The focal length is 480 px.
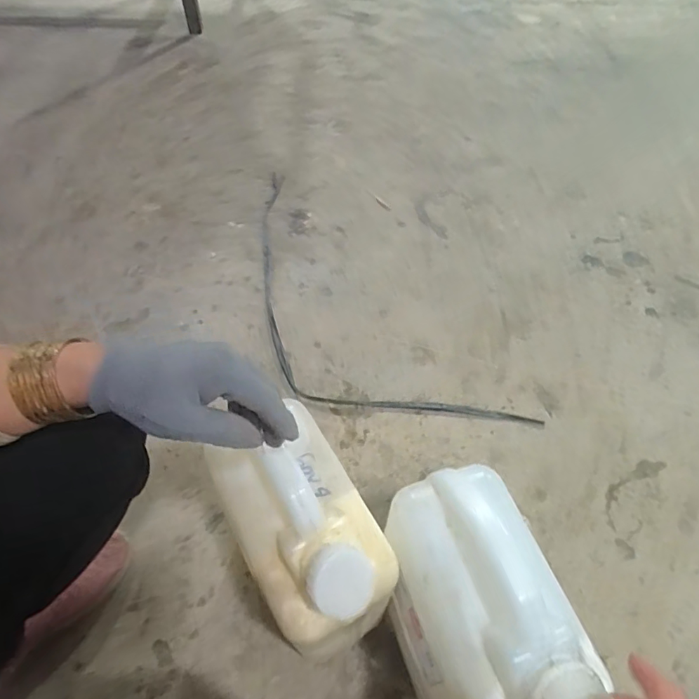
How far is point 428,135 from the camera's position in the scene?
1.25 m

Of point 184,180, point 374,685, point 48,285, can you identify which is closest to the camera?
point 374,685

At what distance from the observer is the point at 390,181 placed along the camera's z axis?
1123 mm

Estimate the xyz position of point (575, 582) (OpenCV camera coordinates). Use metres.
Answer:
(0.290, 0.298, 0.616)

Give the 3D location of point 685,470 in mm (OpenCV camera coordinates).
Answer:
(493, 178, 706)

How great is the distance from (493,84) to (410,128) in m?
0.41

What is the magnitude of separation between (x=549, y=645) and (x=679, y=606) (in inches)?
15.94

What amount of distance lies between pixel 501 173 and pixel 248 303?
71.7 cm

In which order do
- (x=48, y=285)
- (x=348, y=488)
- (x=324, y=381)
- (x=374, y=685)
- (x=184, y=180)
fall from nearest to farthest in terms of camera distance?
(x=348, y=488) < (x=374, y=685) < (x=324, y=381) < (x=48, y=285) < (x=184, y=180)

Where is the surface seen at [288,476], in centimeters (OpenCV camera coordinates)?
(-4.8, 10.0, 38.1)

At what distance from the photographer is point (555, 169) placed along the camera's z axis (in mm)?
1184

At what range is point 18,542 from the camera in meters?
0.38

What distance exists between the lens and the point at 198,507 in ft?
2.17

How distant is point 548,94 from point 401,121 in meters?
0.49

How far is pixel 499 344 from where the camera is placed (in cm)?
82.3

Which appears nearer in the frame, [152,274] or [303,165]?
[152,274]

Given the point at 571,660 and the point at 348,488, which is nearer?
the point at 571,660

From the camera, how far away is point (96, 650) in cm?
56.1

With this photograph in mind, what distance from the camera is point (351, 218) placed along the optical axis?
3.429 ft

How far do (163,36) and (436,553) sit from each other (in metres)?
1.88

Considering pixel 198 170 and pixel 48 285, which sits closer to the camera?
pixel 48 285

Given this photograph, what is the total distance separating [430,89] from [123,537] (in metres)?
1.39

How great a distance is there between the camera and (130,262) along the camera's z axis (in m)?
0.93
